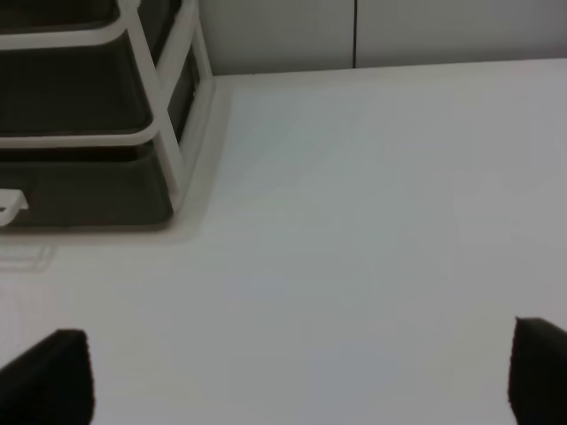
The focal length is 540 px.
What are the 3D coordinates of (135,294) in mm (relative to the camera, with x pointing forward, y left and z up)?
(488, 135, -73)

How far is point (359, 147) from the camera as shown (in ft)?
1.98

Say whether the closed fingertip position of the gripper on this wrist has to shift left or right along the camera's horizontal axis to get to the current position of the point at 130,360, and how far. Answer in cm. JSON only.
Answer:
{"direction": "left", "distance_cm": 13.0}

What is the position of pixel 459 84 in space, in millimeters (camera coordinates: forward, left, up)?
(667, -213, 158)

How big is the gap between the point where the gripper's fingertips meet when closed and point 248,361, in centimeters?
33.6

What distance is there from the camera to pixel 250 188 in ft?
1.87

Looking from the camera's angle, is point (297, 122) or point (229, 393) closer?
point (229, 393)

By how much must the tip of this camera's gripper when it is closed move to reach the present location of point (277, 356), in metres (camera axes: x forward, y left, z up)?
(0.324, 0.009, -0.088)

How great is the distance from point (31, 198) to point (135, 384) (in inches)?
8.29

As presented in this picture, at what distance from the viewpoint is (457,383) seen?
42.2cm

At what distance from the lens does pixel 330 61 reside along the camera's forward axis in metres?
0.73

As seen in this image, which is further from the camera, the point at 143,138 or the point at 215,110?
the point at 215,110

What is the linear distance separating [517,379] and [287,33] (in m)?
0.66

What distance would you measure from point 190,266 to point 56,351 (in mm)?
403

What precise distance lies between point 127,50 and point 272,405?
301 mm

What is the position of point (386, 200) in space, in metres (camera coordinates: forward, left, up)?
(0.549, -0.103, 0.013)

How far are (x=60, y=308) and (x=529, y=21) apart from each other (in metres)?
0.64

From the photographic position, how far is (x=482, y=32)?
0.70m

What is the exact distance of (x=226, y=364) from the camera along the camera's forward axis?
1.448ft

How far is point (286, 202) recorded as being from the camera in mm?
553

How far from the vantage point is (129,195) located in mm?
510

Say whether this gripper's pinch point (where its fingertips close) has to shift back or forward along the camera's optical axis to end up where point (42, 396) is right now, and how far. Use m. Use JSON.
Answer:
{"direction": "back", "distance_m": 0.024}

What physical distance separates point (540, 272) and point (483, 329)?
85 mm

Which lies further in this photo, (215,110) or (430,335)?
(215,110)

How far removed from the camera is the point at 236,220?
54.1 cm
